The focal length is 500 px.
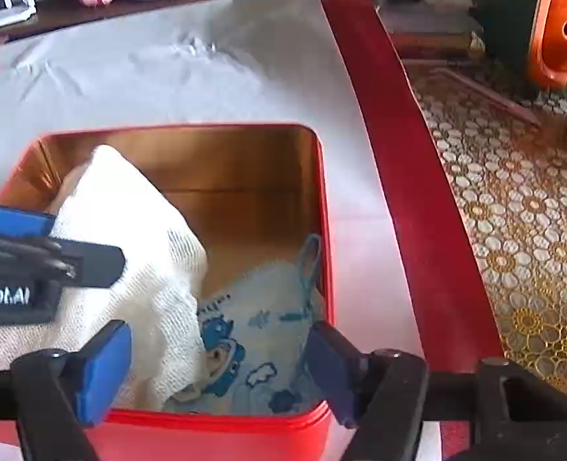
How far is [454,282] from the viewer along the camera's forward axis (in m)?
0.275

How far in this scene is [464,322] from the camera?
0.842 feet

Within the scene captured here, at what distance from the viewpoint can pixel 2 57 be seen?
1.802ft

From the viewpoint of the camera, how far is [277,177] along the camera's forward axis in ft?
1.033

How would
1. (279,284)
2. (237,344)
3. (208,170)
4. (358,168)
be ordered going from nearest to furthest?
(237,344) → (279,284) → (208,170) → (358,168)

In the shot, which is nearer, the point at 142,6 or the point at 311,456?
the point at 311,456

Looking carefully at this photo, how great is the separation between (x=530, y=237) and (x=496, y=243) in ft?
0.092

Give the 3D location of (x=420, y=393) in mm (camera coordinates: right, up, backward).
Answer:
(25, -28, -82)

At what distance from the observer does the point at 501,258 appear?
295 millimetres

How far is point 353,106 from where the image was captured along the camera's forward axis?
0.392 meters

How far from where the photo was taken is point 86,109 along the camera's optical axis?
43.5 centimetres

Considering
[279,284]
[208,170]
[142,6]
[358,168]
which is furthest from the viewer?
[142,6]

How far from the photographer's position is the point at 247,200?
1.066 ft

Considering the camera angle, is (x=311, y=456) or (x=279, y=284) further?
(x=279, y=284)

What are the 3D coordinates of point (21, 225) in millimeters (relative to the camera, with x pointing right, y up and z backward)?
(-123, 2, -212)

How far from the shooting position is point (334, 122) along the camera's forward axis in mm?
390

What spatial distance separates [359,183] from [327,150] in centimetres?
4.4

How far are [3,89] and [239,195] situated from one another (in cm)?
35.1

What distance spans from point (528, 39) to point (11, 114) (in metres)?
0.500

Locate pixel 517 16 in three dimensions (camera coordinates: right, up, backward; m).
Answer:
(0.216, 0.188, -0.382)

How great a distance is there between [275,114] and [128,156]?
15.1 cm

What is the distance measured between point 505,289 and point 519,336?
3.4 cm
